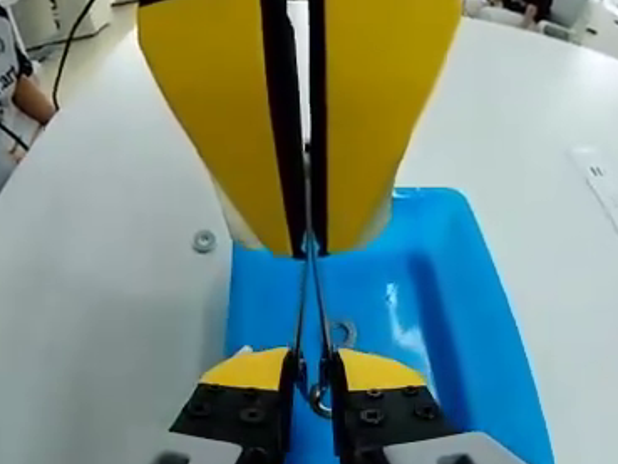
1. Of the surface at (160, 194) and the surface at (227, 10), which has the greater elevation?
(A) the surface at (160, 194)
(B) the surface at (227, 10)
(B) the surface at (227, 10)
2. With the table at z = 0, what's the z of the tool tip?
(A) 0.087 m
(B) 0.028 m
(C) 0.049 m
(C) 0.049 m
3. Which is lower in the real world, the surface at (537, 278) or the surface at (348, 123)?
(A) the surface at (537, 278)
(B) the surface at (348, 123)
(A) the surface at (537, 278)
